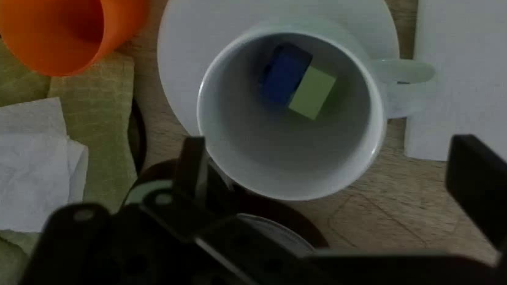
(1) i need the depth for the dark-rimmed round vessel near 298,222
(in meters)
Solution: Roughly 0.349 meters from the viewpoint.
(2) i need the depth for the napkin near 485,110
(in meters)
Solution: Roughly 0.305 meters from the viewpoint.
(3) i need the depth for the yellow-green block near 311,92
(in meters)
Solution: Roughly 0.285 meters from the viewpoint.
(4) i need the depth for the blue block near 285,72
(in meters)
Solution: Roughly 0.286 meters from the viewpoint.
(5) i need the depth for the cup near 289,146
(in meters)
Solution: Roughly 0.276 meters from the viewpoint.
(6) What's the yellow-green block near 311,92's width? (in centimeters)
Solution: The yellow-green block near 311,92: about 1.9 centimeters.
